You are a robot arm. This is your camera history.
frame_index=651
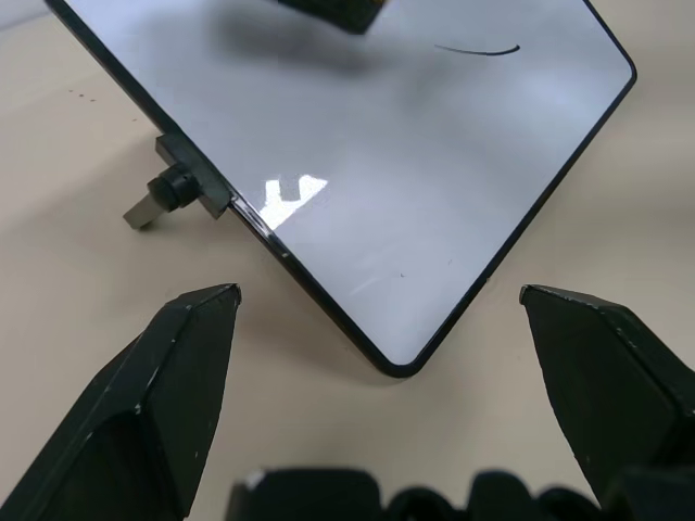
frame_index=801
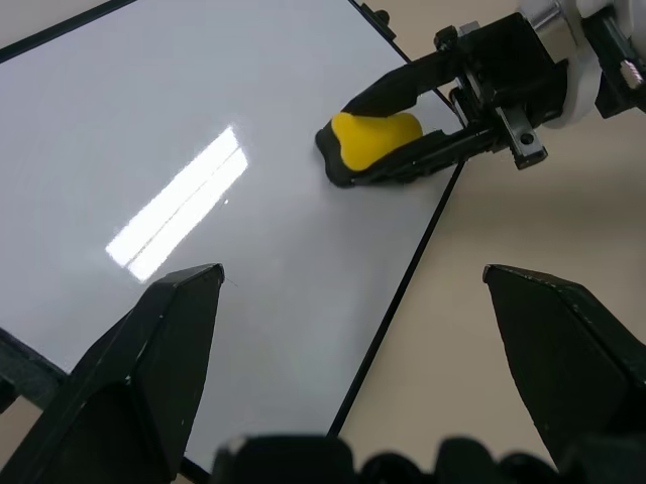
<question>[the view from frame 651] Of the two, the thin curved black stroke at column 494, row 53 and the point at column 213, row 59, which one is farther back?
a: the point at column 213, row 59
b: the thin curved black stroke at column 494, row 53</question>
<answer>b</answer>
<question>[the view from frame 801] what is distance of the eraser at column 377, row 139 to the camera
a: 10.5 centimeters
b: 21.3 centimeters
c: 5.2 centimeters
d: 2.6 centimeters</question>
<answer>b</answer>
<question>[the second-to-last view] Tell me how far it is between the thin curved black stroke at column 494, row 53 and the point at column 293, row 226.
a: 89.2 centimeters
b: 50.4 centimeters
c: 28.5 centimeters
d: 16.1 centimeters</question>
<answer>d</answer>
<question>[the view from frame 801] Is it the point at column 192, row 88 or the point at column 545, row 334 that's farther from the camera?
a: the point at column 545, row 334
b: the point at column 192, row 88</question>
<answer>b</answer>
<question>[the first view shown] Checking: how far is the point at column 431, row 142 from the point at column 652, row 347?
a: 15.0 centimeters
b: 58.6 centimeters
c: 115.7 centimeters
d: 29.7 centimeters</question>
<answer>a</answer>
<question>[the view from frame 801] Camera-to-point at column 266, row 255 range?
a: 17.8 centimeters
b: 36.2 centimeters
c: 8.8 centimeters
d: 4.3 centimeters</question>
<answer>a</answer>
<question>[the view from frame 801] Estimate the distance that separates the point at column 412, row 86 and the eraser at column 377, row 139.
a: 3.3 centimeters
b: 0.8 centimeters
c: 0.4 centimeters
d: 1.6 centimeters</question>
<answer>a</answer>
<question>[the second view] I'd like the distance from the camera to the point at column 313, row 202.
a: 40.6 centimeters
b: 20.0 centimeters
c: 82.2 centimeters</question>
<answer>b</answer>
